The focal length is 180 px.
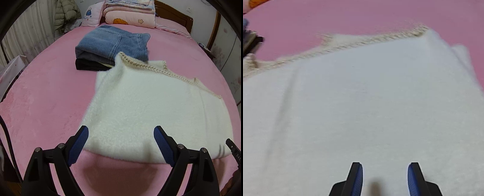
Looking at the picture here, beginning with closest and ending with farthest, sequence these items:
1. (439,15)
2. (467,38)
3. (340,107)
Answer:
(340,107) < (467,38) < (439,15)

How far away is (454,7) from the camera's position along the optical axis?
389 millimetres

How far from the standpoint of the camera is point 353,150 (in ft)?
0.54

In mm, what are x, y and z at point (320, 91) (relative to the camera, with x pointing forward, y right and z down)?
(231, -56, -10)

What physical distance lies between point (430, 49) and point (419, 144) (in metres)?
0.15

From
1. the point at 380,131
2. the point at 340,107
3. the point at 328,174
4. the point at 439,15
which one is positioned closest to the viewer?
the point at 328,174

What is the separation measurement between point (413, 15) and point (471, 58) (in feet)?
0.65

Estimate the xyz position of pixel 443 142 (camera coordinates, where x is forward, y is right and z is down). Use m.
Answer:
(0.146, 0.070, 0.038)

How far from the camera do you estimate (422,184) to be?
8.6 centimetres

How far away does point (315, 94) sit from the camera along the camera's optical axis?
0.23 metres

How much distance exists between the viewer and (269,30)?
0.55 metres

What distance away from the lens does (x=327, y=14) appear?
1.630ft

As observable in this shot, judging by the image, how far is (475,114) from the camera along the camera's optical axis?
0.15 m

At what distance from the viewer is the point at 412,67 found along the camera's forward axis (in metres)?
0.23

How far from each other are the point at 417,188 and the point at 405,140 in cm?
7.5

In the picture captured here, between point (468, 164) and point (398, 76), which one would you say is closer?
point (468, 164)

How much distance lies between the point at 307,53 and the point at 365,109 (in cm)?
19.4

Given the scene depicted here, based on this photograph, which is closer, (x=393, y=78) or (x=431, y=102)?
(x=431, y=102)

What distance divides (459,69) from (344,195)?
19.7 cm

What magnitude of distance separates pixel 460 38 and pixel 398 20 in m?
0.15

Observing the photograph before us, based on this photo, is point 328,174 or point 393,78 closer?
point 328,174

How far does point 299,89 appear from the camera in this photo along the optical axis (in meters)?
0.24

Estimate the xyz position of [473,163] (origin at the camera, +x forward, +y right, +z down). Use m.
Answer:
(0.122, 0.089, 0.052)
